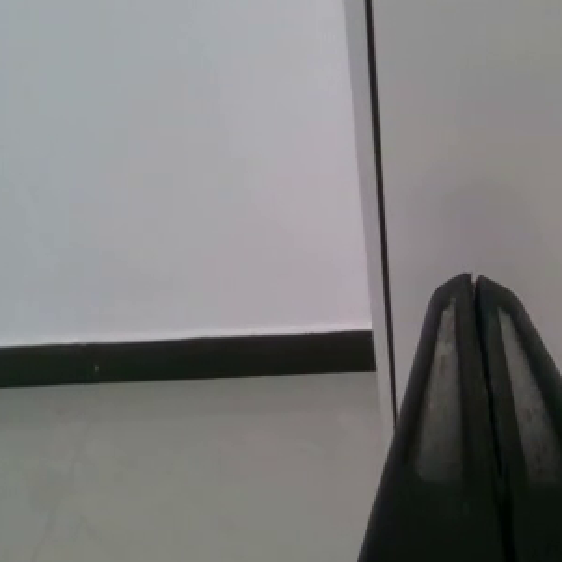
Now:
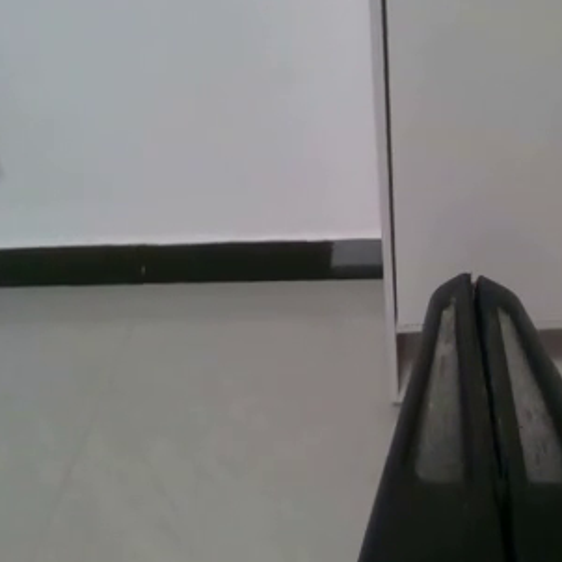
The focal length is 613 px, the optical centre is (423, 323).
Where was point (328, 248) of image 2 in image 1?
[319, 341]
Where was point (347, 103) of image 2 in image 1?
[332, 182]
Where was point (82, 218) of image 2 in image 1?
[17, 317]
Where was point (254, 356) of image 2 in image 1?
[226, 485]
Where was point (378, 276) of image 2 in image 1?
[375, 371]
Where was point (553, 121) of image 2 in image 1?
out of view
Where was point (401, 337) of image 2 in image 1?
hidden
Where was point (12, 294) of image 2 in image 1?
out of view
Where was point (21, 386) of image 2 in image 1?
out of view
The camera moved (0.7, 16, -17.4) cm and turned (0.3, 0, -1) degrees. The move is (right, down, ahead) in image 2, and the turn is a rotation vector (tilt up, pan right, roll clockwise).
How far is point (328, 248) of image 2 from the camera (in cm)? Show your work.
Same point in image 1: (319, 341)
Lens distortion: small
Corrected for the turn = (319, 341) rotated by (-0.3, 0, 1) degrees = (319, 342)
Parallax in y = 342 - 248 = 94 px
Pixels from centre = 342 - 323 = 19 px
Depth = (focal length × move down - pixels from centre × move ahead) / parallax = (613 × 16 - 19 × (-17.4)) / 94 = (9808 - (-330.6)) / 94 = 10138.6 / 94 = 107.9 cm
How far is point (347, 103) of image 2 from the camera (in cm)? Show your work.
Same point in image 1: (332, 182)
Lens distortion: small
Corrected for the turn = (332, 182) rotated by (-0.3, 0, 1) degrees = (335, 184)
Parallax in y = 184 - 103 = 81 px
Pixels from centre = 184 - 323 = -139 px
Depth = (focal length × move down - pixels from centre × move ahead) / parallax = (613 × 16 - (-139) × (-17.4)) / 81 = (9808 - 2418.6) / 81 = 7389.4 / 81 = 91.2 cm
